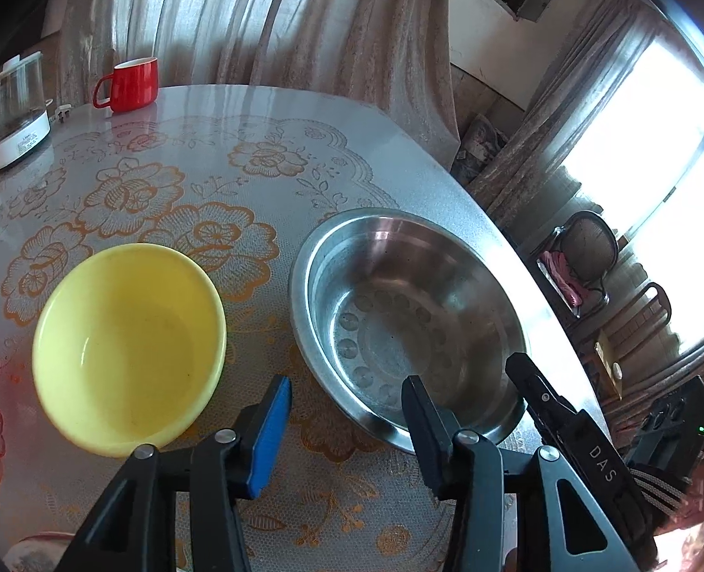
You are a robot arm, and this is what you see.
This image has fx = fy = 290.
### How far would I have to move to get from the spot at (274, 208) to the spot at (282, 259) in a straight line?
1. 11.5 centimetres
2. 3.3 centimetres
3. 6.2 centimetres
3

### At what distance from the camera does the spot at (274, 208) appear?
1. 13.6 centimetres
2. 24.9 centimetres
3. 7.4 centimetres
2

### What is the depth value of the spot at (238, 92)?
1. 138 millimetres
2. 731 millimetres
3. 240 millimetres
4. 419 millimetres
4

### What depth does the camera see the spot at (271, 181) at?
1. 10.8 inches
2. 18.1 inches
1

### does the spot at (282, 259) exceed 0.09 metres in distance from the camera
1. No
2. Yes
2

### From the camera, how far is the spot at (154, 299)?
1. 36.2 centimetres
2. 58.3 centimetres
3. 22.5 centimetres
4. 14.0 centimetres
4

